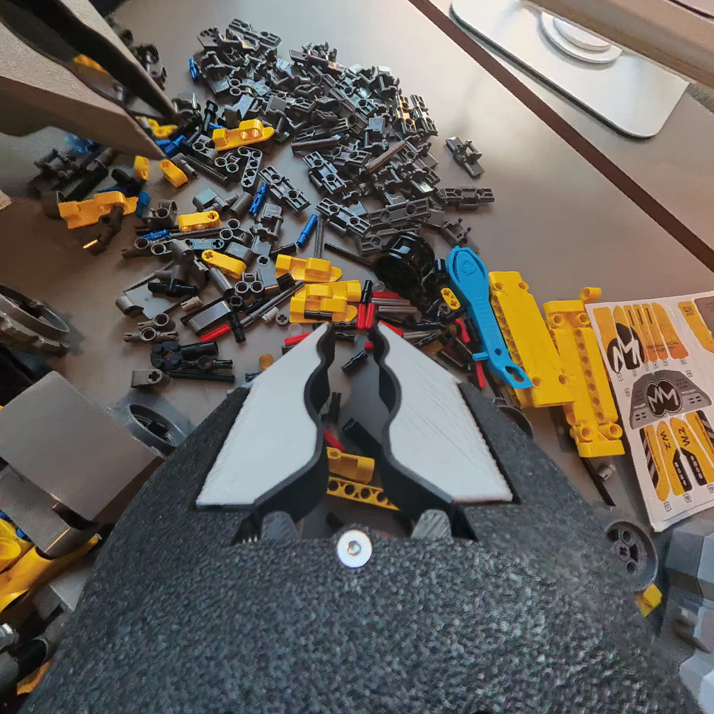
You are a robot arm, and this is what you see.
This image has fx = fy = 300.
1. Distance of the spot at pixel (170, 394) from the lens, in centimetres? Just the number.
15
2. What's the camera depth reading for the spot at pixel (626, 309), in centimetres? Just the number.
19
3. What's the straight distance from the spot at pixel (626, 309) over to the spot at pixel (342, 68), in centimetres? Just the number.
27
